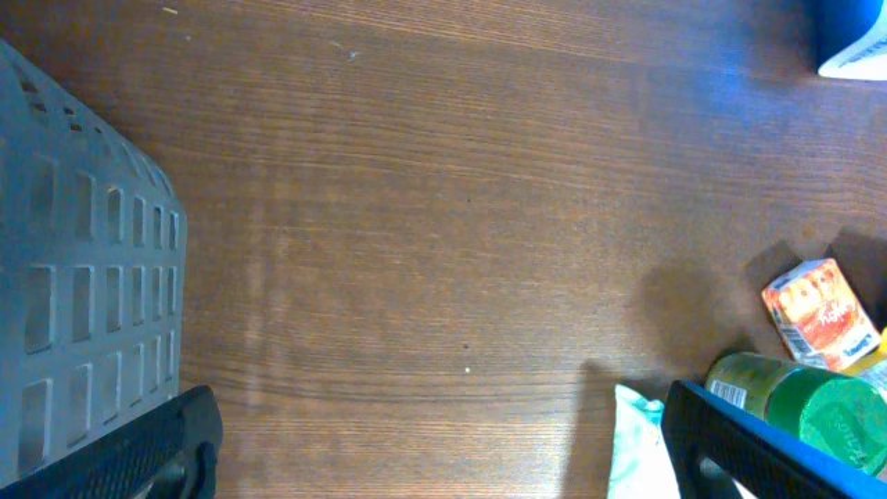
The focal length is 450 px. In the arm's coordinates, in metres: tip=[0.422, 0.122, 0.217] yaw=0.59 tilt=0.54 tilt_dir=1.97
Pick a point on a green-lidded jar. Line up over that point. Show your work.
Green-lidded jar: pixel (823, 406)
Going straight down, the gripper lands at: (405, 320)
Offset right in the image ~ 0.249 m
Offset up in the image ~ -0.045 m
Image right, in the arm's axes = (cos(yaw), sin(yaw)) = (cos(0.59), sin(0.59)) = (0.831, 0.556)
Image up, in the arm's axes = (-sin(yaw), cos(yaw)) = (-0.556, 0.831)
Move = offset right * image right + offset up * image up = 0.249 * (0.831, 0.556) + (-0.045) * (-0.556, 0.831) = (0.232, 0.101) m
Target = tip + move = (0.422, 0.122) + (0.232, 0.101) = (0.654, 0.223) m
Length of the move = sqrt(0.232**2 + 0.101**2) = 0.253 m
Lined up already (within 0.02 m)? 0.253 >= 0.02, so no
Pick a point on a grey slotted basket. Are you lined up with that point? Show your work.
Grey slotted basket: pixel (93, 223)
Going straight down, the gripper lands at: (405, 320)
Offset right in the image ~ -0.132 m
Offset up in the image ~ 0.049 m
Image right, in the arm's axes = (cos(yaw), sin(yaw)) = (cos(0.59), sin(0.59)) = (0.831, 0.556)
Image up, in the arm's axes = (-sin(yaw), cos(yaw)) = (-0.556, 0.831)
Move = offset right * image right + offset up * image up = -0.132 * (0.831, 0.556) + 0.049 * (-0.556, 0.831) = (-0.137, -0.033) m
Target = tip + move = (0.422, 0.122) + (-0.137, -0.033) = (0.285, 0.089) m
Length of the move = sqrt((-0.137)**2 + (-0.033)**2) = 0.141 m
Lined up (within 0.02 m)? 0.141 >= 0.02, so no
